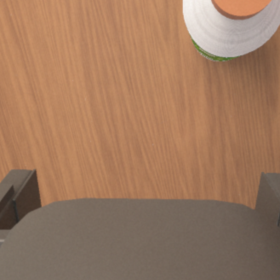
1. What's the planar correction from the current tool axis to the bottle?
Options: left 1.7 inches; up 2.6 inches | right 1.7 inches; up 2.6 inches | right 1.7 inches; down 2.6 inches | left 1.7 inches; down 2.6 inches
right 1.7 inches; up 2.6 inches
2. Does the TCP fall short of the bottle after 6 inches along its heading?
Options: No | Yes
No
